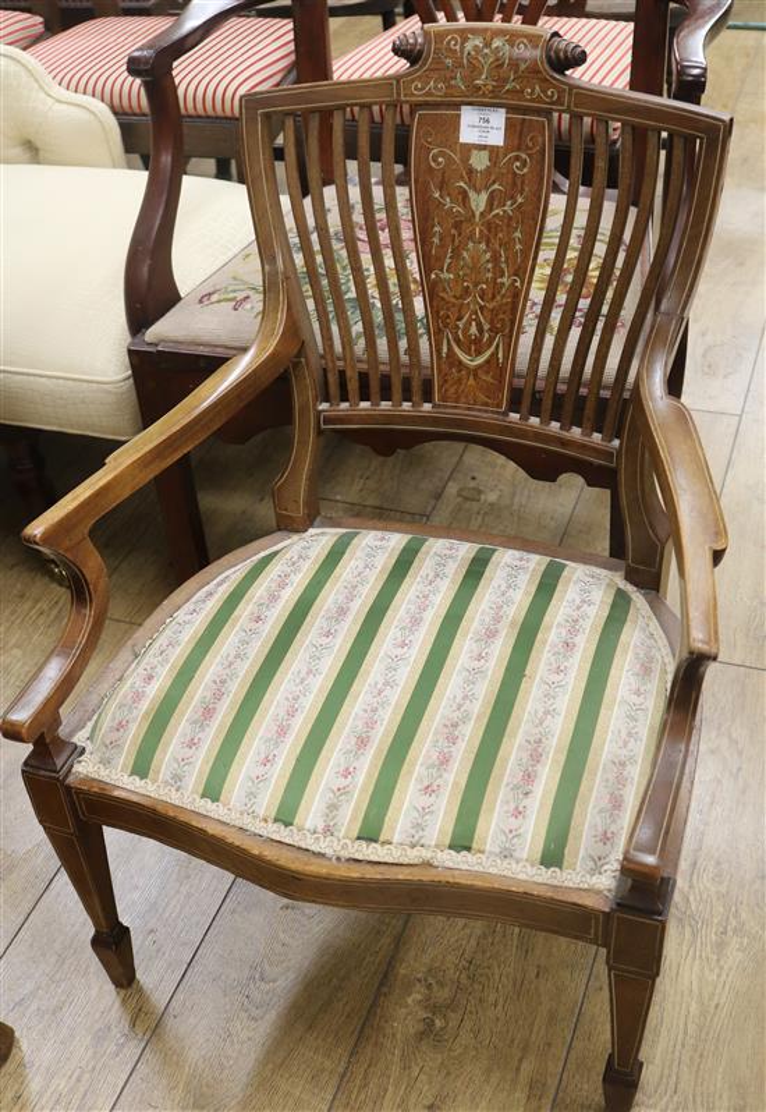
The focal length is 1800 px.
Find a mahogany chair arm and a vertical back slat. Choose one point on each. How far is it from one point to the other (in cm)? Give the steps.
Mahogany chair arm: at (697, 604), depth ≈ 143.3 cm
Vertical back slat: at (582, 271), depth ≈ 169.9 cm
Offset across the image ≈ 31.3 cm
Depth offset = 169.9 − 143.3 = 26.6 cm
Distance = √(offset across the image² + depth offset²) = √(31.3² + 26.6²) = 41.1 cm
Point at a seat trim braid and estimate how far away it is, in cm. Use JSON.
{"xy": [323, 839], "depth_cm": 154.5}
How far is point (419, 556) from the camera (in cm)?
176.6
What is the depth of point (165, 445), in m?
1.665
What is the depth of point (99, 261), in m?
2.228
